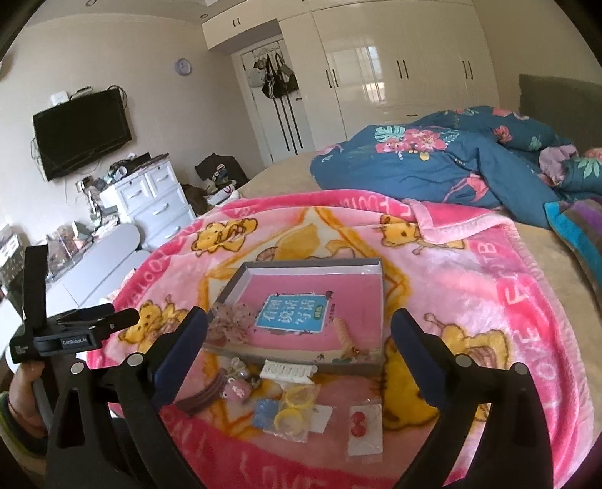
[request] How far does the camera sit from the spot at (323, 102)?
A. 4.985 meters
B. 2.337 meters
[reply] B. 2.337 meters
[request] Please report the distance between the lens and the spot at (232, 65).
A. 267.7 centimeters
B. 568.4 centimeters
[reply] A. 267.7 centimeters
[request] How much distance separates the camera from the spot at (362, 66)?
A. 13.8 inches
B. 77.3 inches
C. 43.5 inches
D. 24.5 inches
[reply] B. 77.3 inches
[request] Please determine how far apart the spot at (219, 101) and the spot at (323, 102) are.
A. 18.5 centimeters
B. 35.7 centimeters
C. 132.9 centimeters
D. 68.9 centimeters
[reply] C. 132.9 centimeters
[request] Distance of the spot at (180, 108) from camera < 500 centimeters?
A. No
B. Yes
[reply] B. Yes
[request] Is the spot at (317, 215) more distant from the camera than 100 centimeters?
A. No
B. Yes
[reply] A. No
